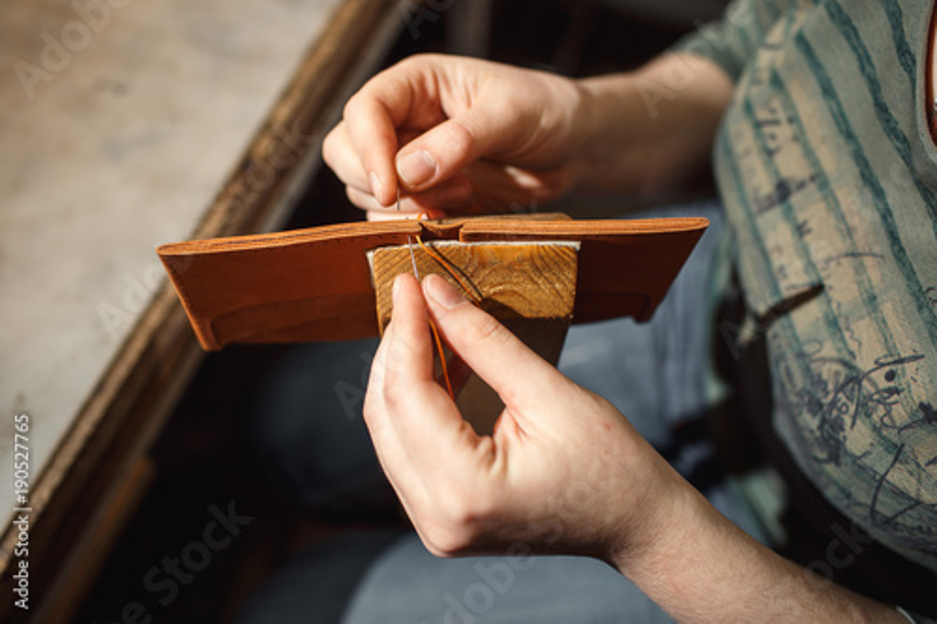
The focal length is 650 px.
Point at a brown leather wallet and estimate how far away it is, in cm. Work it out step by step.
Position in the image: (343, 283)
Edge pixels: (178, 291), (696, 242)
Size in the image = sqrt((696 - 178)^2 + (291 - 242)^2) = 520 px
True size: about 20.5 cm
Distance from the camera = focal length * true size / size in the image = 650 * 20.5 / 520 = 25.6 cm
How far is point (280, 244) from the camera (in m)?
0.23
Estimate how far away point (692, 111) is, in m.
0.40
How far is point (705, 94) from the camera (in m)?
0.40
